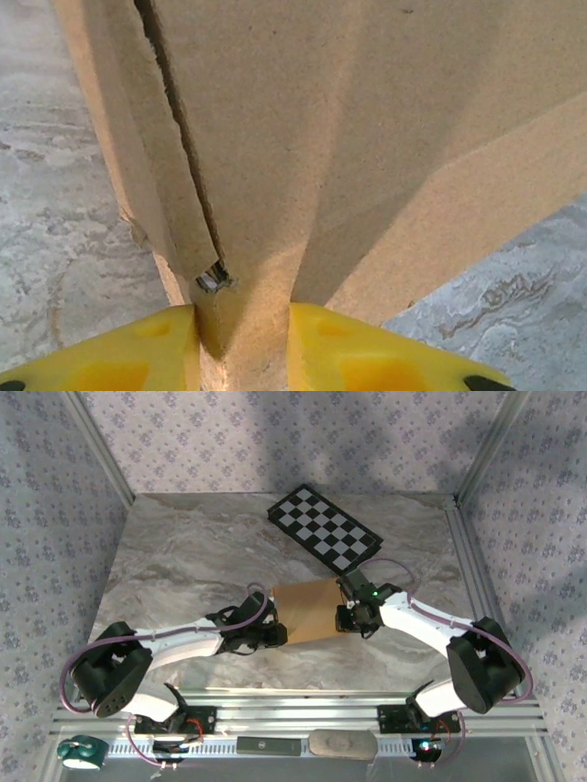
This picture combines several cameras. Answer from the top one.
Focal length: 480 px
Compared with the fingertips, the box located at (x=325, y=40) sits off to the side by 14 mm right.
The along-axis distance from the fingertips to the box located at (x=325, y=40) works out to 14 mm.
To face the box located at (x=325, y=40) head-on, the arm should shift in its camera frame up.
